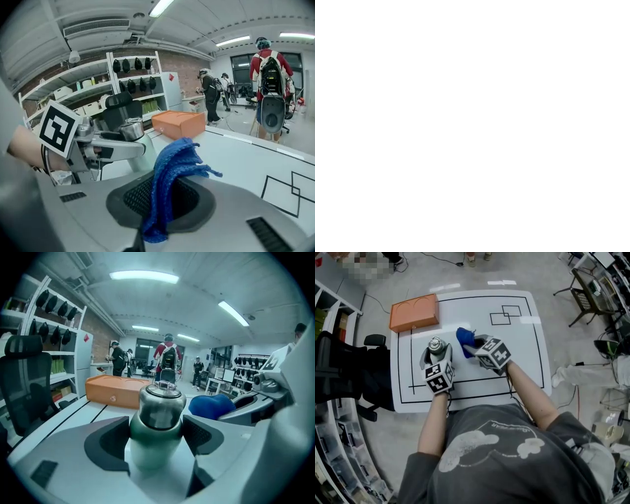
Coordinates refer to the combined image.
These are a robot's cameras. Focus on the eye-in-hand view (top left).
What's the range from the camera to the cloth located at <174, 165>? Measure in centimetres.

Roughly 8.0 centimetres from the viewpoint.

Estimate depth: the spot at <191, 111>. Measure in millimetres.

Roughly 2516 millimetres.

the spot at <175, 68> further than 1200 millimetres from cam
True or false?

true

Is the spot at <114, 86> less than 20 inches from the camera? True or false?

false

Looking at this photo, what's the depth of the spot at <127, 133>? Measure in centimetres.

16.3 centimetres.

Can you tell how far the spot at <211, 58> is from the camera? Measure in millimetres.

I'd estimate 3065 millimetres.

